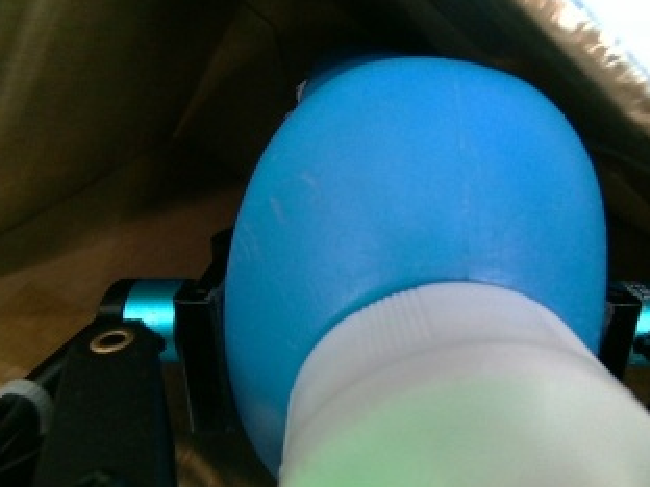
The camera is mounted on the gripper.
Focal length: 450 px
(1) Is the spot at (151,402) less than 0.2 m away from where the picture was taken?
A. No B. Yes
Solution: B
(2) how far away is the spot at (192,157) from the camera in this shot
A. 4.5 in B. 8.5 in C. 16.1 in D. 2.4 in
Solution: B
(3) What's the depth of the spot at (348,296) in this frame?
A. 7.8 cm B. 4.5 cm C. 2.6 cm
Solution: A
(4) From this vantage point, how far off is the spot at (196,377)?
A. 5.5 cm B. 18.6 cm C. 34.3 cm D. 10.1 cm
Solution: D
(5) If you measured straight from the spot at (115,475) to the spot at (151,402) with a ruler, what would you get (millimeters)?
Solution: 13 mm
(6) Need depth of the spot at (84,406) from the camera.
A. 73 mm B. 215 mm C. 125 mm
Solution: A
